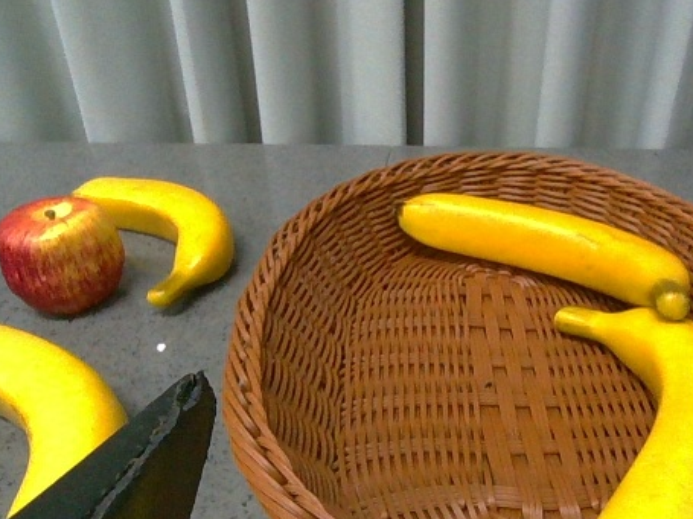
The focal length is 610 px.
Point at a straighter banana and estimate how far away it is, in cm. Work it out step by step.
Location: (542, 245)
Endpoints: (408, 201), (688, 289)
Size in the image = √((688 - 408)² + (289 - 201)²) = 294 px
True size ≈ 17.6 cm
Depth = focal length × true size / size in the image = 610 × 17.6 / 294 = 36.5 cm
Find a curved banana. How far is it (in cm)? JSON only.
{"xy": [655, 469], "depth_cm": 22.5}
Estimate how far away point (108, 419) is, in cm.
26.6
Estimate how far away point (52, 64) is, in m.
0.664
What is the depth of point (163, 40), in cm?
64.9
